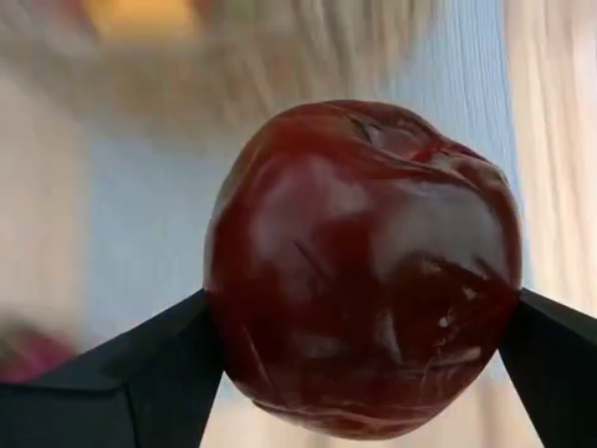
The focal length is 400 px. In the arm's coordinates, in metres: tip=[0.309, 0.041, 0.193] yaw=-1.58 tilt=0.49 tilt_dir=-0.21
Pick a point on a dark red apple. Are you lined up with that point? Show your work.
Dark red apple: pixel (361, 269)
Spot straight below the gripper: (366, 295)
Error right in the picture: about -0.008 m
Error up in the picture: about 0.006 m
Picture right, in the arm's axes = (cos(yaw), sin(yaw)) = (cos(-1.58), sin(-1.58)) = (-0.009, -1.000)
Picture up, in the arm's axes = (-sin(yaw), cos(yaw)) = (1.000, -0.009)
Move = error right * picture right + error up * picture up = -0.008 * (-0.009, -1.000) + 0.006 * (1.000, -0.009) = (0.006, 0.008) m
New position = tip + move = (0.309, 0.041) + (0.006, 0.008) = (0.315, 0.049) m
Length of the move = sqrt(0.006^2 + 0.008^2) = 0.010 m
Lined up (within 0.02 m)? 0.010 < 0.02, so yes
